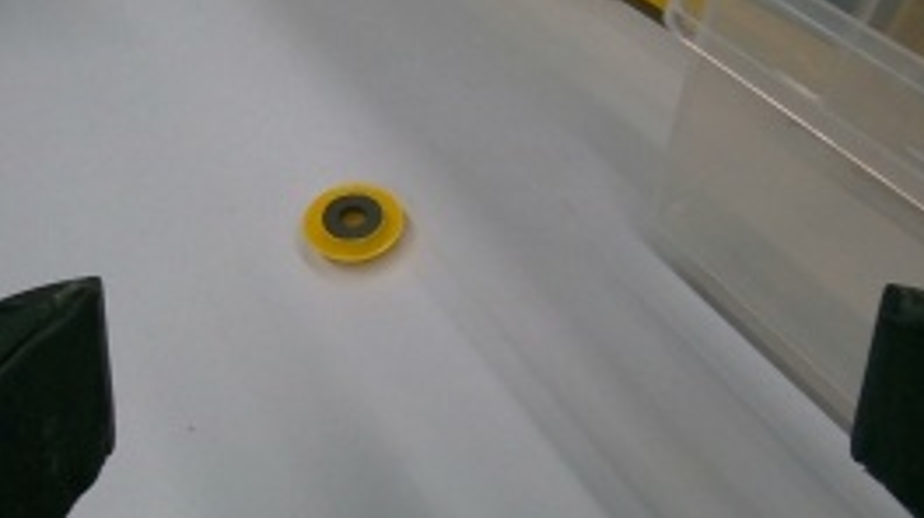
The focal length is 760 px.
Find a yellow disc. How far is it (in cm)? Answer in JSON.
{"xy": [358, 218], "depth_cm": 23.0}
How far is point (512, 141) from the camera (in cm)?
25.1
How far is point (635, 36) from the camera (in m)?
0.284
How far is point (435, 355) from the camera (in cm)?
20.1
